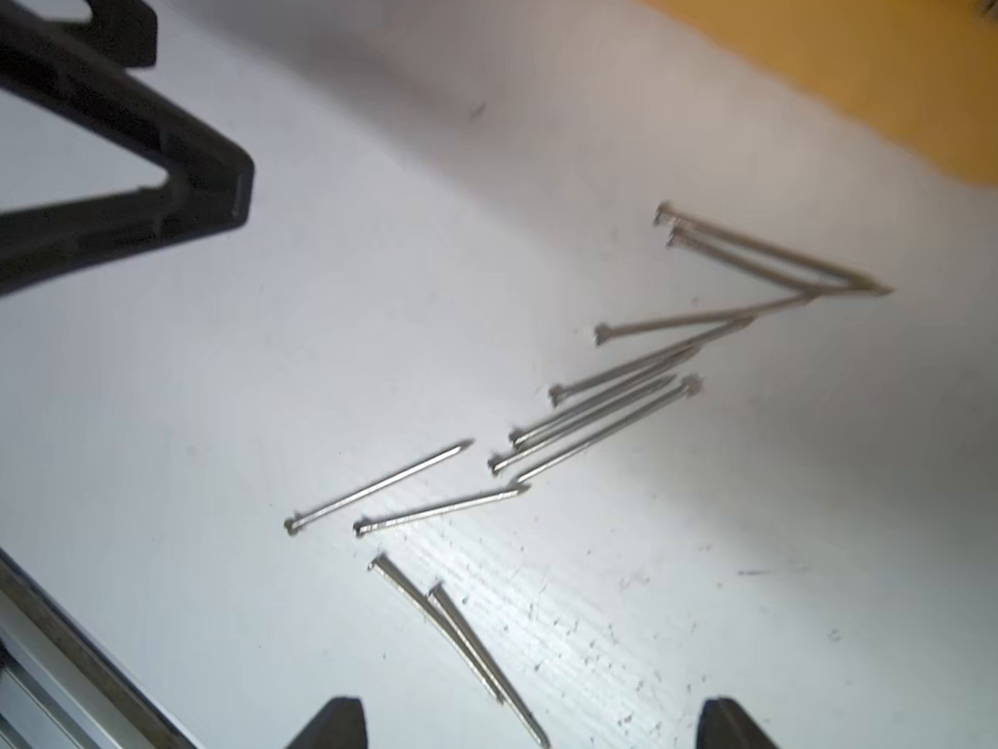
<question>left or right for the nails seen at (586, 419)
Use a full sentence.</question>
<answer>With respect to the fingers, the nails seen at (586, 419) is located on the right.</answer>
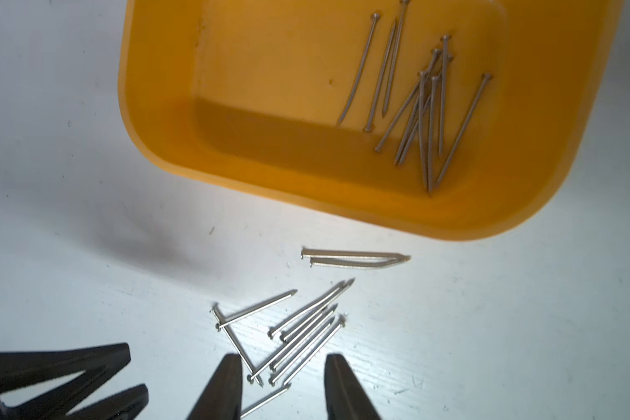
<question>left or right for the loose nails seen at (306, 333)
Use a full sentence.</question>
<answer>With respect to the fingers, the loose nails seen at (306, 333) is located on the right.</answer>
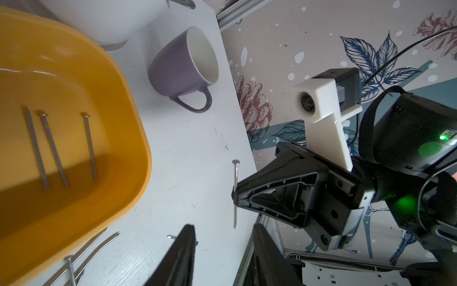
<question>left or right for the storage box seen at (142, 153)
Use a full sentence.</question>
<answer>With respect to the fingers, the storage box seen at (142, 153) is located on the left.</answer>
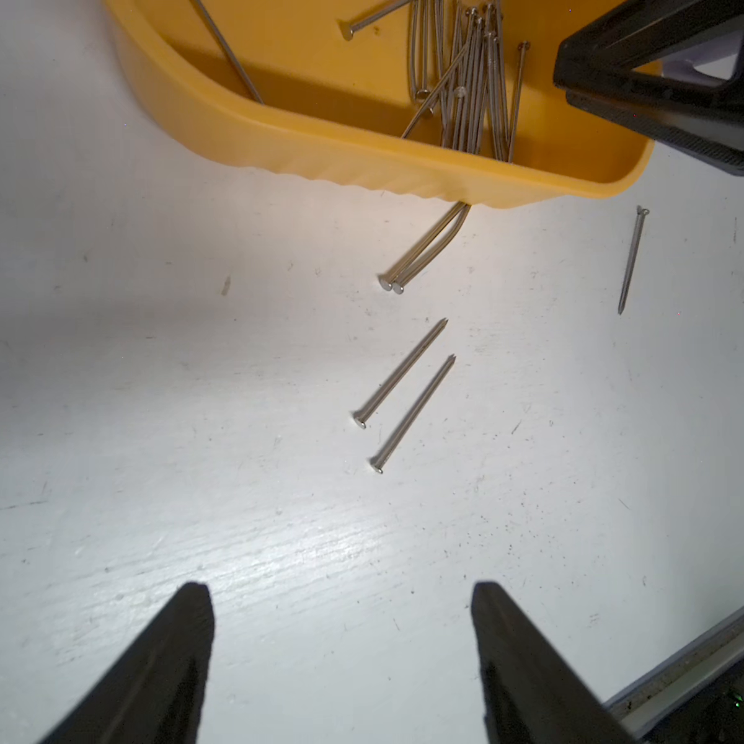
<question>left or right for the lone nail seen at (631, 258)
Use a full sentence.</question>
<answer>With respect to the fingers, the lone nail seen at (631, 258) is located on the right.</answer>
